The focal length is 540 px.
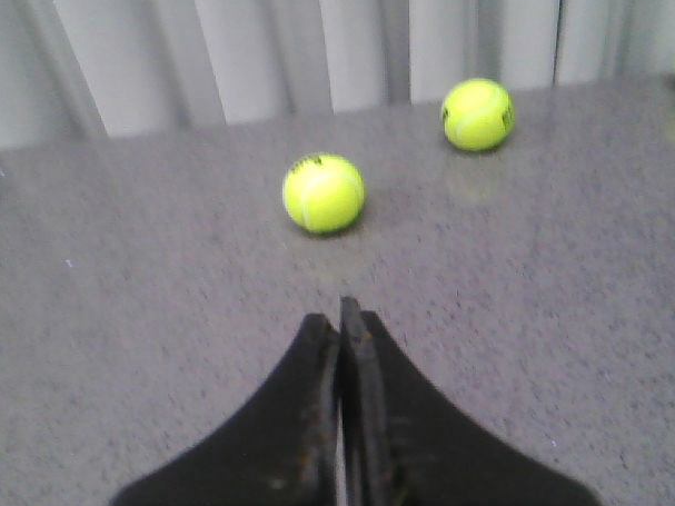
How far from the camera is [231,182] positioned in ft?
1.826

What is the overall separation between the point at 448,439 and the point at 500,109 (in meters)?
0.469

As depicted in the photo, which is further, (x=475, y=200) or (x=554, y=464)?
(x=475, y=200)

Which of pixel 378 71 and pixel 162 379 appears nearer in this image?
pixel 162 379

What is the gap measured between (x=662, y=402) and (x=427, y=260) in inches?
6.93

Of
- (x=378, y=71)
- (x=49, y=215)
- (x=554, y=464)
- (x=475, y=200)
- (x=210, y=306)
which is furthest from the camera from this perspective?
(x=378, y=71)

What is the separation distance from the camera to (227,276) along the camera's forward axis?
44.7 centimetres

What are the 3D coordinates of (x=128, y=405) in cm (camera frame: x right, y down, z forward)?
(-13.7, 9.9, 36.5)

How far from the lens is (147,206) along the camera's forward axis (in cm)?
54.8

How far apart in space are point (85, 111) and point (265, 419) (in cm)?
71.6

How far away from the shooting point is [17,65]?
0.638 m

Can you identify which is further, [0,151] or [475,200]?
[0,151]

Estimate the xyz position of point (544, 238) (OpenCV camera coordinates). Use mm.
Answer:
(159, -11, 422)

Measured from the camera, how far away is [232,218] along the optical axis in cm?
50.8

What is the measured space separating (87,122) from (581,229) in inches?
23.69

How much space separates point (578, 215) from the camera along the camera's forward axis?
1.432ft

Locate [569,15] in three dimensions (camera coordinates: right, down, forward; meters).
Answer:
(0.249, -0.255, 0.575)

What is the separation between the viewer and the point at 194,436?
0.340 metres

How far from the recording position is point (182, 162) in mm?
608

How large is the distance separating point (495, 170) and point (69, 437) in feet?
1.303

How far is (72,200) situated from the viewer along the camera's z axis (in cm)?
57.8

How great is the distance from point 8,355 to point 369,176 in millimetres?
335

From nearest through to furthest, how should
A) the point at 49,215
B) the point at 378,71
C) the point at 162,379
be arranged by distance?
the point at 162,379 → the point at 49,215 → the point at 378,71
